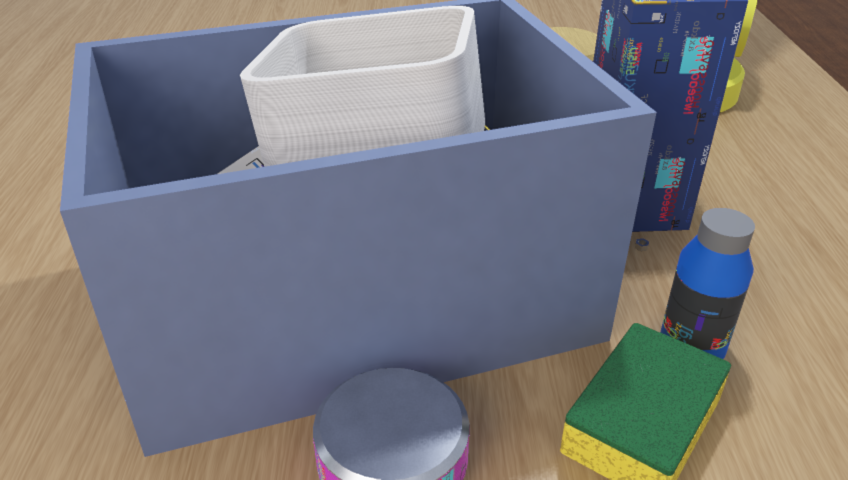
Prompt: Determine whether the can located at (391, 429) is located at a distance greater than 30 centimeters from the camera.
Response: Yes.

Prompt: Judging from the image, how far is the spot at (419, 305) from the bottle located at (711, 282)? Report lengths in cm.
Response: 17.5

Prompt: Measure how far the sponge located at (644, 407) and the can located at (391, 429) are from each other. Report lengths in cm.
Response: 14.1

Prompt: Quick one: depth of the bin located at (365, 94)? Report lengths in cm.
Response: 40.2

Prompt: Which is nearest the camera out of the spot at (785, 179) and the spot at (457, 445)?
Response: spot at (457, 445)

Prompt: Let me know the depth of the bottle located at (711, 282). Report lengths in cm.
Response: 45.0

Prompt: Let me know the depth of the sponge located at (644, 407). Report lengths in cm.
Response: 42.0

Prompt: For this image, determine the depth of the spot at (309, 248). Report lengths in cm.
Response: 38.5

